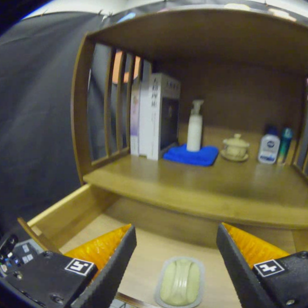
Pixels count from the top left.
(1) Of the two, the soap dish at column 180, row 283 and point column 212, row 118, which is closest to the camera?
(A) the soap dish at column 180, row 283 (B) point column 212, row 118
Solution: A
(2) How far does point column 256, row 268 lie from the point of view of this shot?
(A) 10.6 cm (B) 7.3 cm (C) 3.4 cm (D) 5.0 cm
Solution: D
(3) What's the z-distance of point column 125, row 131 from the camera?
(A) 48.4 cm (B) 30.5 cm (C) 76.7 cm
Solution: A
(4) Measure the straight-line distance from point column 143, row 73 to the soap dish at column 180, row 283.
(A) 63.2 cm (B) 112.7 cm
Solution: A
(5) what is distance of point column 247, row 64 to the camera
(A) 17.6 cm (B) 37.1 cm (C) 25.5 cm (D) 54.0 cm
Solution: B
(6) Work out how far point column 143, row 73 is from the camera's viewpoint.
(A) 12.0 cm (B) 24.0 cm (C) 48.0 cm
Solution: C
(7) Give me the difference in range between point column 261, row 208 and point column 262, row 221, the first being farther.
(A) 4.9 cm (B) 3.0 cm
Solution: B
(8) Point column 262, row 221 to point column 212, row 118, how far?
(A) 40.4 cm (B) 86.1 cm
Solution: A
